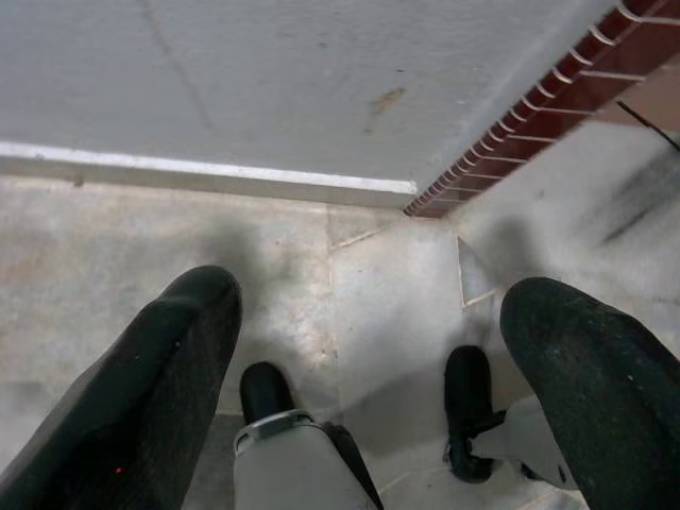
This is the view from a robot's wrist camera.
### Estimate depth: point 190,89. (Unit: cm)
39.7cm

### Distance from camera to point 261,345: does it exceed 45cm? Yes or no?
Yes

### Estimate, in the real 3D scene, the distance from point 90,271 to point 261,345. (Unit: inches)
10.7in

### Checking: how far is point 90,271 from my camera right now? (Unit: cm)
62.6cm

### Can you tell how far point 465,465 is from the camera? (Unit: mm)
627mm

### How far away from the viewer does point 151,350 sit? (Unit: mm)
65mm

